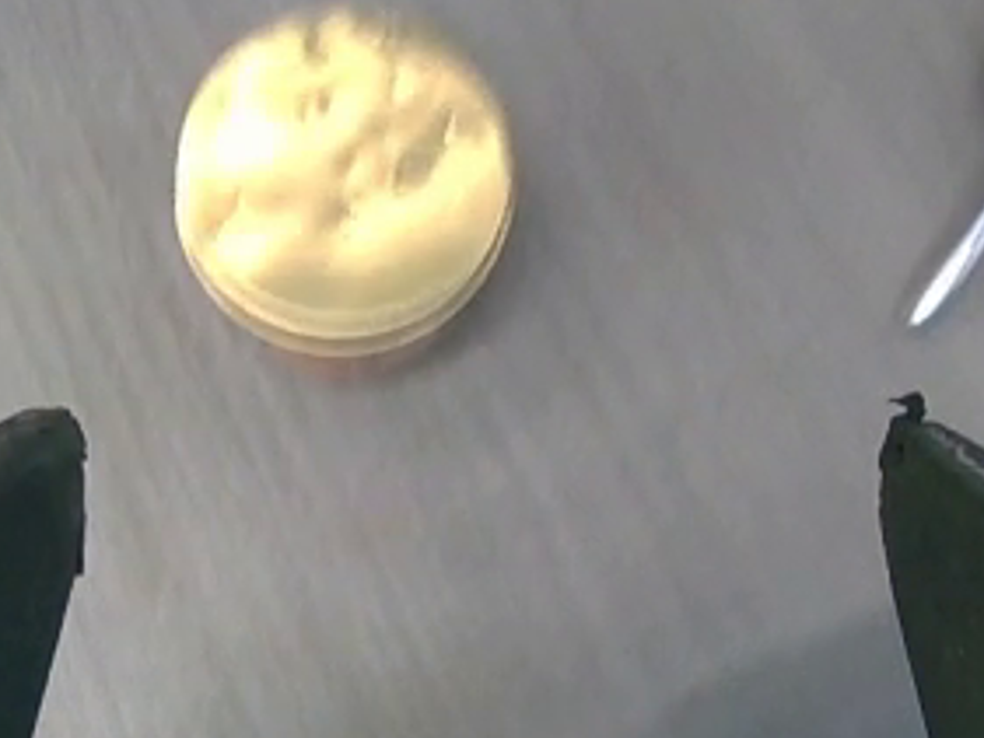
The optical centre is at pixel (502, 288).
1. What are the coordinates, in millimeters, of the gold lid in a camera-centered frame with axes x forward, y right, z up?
[337, -39, 34]
